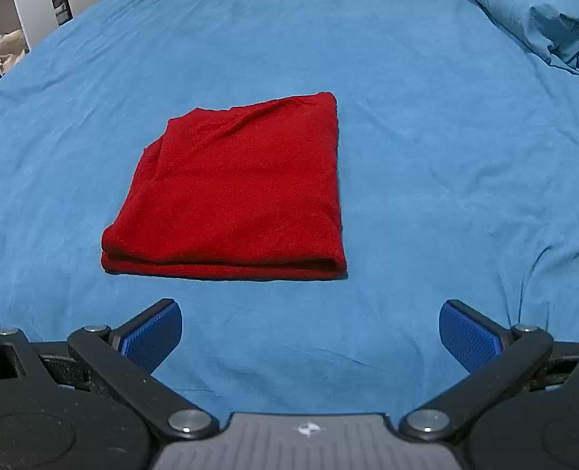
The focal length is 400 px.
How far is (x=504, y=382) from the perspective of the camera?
0.218ft

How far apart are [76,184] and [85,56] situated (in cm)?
52.2

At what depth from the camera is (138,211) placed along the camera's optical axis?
431mm

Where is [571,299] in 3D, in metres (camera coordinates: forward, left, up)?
(0.330, -0.281, -0.068)

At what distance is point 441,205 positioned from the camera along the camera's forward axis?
434 millimetres

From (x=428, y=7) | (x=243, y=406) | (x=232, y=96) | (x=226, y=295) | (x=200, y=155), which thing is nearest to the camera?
(x=243, y=406)

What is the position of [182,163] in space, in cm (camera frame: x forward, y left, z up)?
(49.4, 13.5, 9.0)

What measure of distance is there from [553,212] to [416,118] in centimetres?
24.7

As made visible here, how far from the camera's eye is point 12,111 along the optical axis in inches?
25.29

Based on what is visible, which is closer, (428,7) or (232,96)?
(232,96)

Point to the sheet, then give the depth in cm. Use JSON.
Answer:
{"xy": [465, 144], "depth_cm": 51.3}

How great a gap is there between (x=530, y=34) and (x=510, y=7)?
0.115 metres

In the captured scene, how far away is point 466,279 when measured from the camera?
1.190 ft

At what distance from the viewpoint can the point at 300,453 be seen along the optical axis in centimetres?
5.3

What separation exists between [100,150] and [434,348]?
512mm

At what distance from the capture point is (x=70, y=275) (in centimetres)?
38.6

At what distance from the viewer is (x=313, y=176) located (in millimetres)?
451

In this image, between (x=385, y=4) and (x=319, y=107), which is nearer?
(x=319, y=107)
